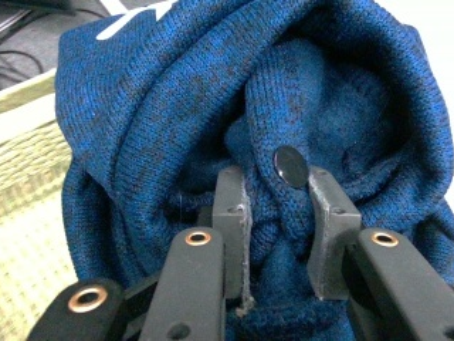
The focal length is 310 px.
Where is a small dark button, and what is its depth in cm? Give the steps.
Position in the image: (290, 165)
Opposite edges: (275, 150), (307, 182)
Size in the image = √((307 - 275)² + (182 - 150)²) = 45 px
True size ≈ 1.4 cm
Depth = focal length · true size / size in the image = 310 · 1.4 / 45 = 9.6 cm
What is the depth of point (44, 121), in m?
0.30
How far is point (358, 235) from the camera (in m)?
0.08
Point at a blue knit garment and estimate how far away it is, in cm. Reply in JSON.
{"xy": [244, 77], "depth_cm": 9.2}
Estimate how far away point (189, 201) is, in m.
0.10
